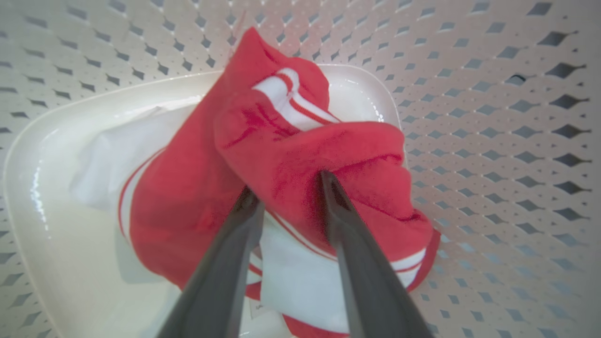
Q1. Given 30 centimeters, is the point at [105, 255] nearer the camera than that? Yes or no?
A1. Yes

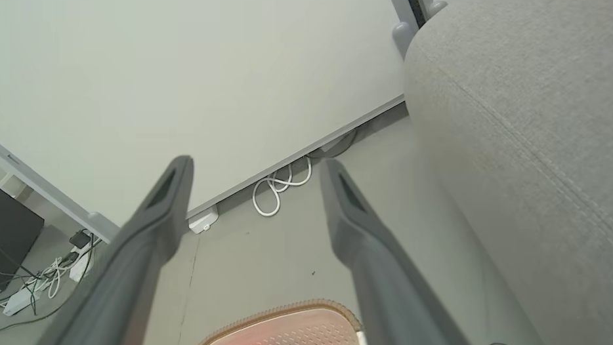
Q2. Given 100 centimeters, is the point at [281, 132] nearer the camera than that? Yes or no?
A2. Yes

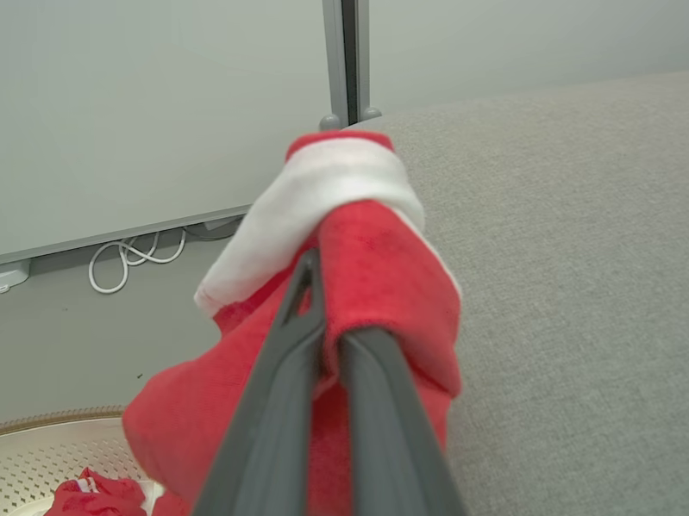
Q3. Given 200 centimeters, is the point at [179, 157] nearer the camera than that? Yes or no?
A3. Yes

